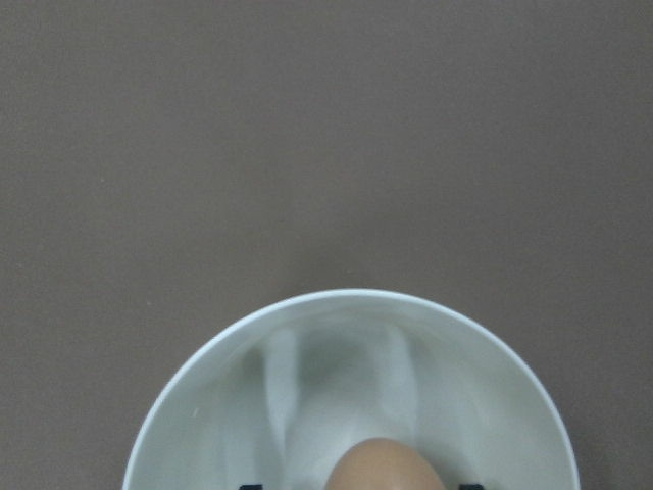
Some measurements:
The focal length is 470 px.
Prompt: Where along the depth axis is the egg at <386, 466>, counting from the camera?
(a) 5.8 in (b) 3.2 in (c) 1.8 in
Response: a

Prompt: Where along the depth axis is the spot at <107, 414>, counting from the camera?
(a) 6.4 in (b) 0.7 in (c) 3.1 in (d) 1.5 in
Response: a

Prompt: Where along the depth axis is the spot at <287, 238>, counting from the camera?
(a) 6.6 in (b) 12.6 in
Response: a

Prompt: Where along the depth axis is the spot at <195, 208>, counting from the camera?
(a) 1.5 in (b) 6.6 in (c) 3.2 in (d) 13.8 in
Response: b

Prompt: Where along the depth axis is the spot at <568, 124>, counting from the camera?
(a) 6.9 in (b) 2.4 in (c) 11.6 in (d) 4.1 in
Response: a

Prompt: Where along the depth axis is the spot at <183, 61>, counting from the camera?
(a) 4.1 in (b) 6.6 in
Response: b

